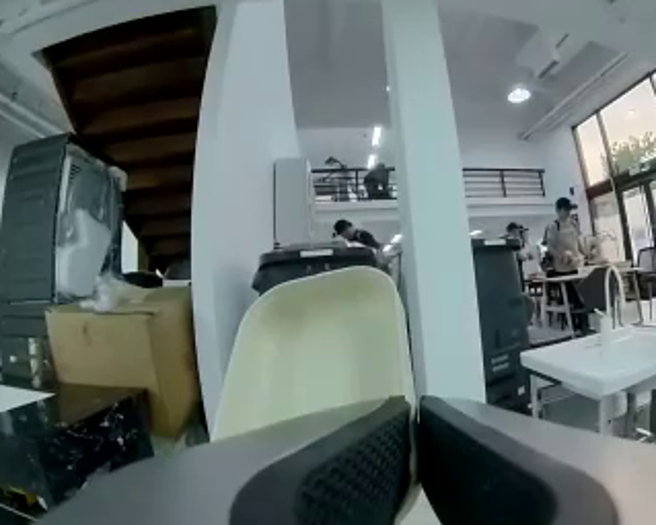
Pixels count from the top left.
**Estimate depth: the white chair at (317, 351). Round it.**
about 15 cm

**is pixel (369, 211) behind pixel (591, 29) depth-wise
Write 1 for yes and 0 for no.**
1

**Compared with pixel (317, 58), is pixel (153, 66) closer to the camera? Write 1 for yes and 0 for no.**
1

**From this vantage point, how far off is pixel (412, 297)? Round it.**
about 108 cm

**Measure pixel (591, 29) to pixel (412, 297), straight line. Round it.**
about 213 cm

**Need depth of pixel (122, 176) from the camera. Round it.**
about 196 cm

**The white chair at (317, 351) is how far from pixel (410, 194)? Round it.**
about 96 cm

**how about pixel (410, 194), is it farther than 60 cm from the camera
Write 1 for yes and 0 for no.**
1

